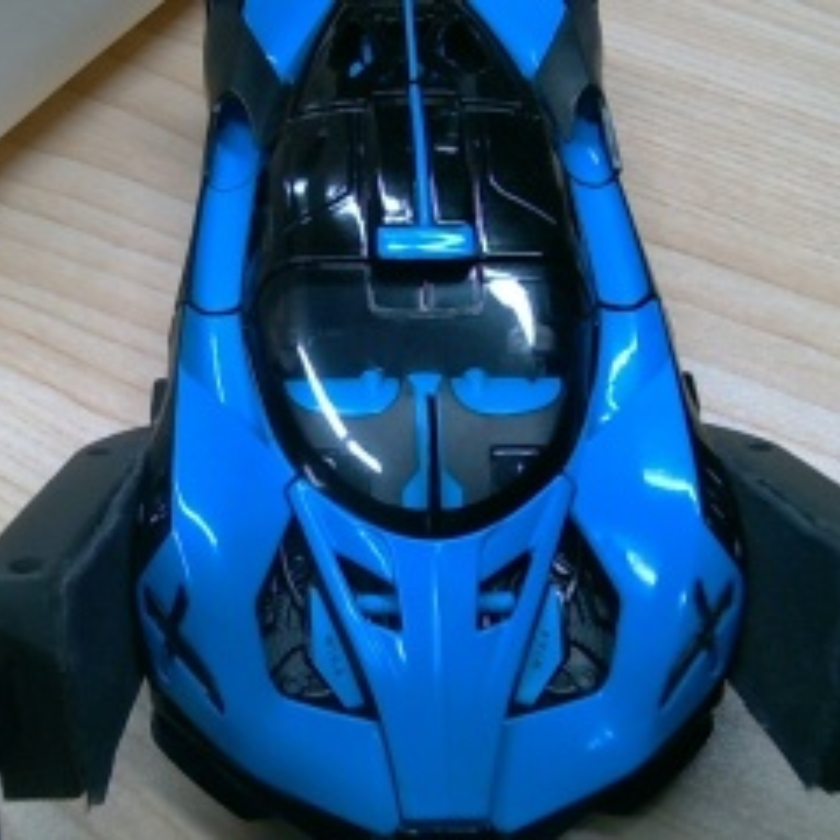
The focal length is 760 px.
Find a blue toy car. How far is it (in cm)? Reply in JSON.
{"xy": [439, 593], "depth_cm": 6.8}
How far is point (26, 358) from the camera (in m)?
0.125
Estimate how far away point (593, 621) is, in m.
0.069
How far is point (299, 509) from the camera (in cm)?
7.2
